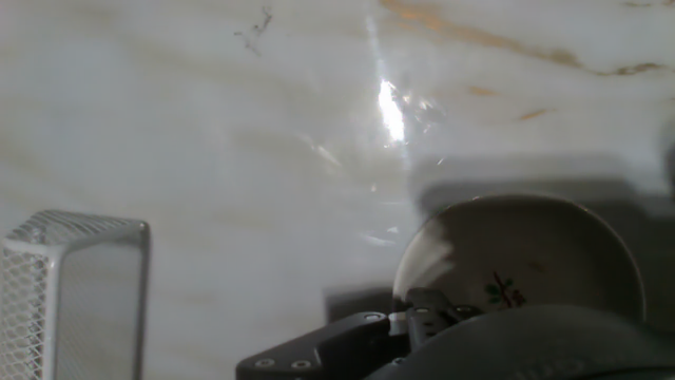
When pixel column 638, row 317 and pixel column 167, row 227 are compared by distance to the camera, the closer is pixel column 638, row 317.
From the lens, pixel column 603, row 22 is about 20.8 centimetres away.
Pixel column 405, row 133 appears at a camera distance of 22.2 centimetres.
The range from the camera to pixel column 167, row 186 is 24.0 centimetres.
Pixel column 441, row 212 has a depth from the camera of 21.8 centimetres.
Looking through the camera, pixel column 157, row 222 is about 24.2 centimetres away.
